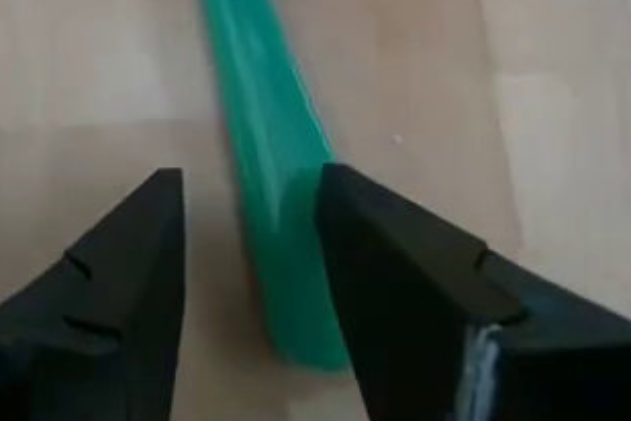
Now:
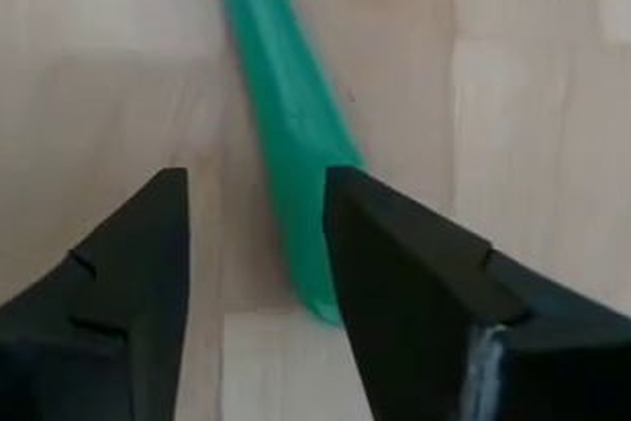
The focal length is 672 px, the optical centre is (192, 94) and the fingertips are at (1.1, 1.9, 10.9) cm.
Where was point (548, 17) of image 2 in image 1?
[585, 38]
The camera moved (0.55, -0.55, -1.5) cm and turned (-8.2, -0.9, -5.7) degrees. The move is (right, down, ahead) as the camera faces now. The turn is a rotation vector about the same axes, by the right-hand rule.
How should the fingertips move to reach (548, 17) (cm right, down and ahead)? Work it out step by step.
In image 1: (585, 38)
Lens distortion: small
With the camera's turn undone = (585, 38) rotated by (8.2, 0.9, 5.7) degrees = (615, -20)
Disparity in x = 615 - 548 = 67 px
Pixels from centre = 615 - 192 = 423 px
Depth = (focal length * move right - pixels from centre * move ahead) / disparity = (672 * 0.55 - 423 * (-1.5)) / 67 = (369.6 - (-634.5)) / 67 = 1004.1 / 67 = 15.0 cm
Right of the camera = (x - centre x) * depth / focal length = (548 - 192) * 15.0 / 672 = 7.9 cm
Down from the camera = (y - centre y) * depth / focal length = (17 - 94) * 15.0 / 672 = -1.7 cm
Offset = (right, down, depth) - fingertips = (7.9, -1.7, 15.0) - (1.1, 1.9, 10.9) = (6.8, -3.6, 4.1) cm
Between the fingers? no
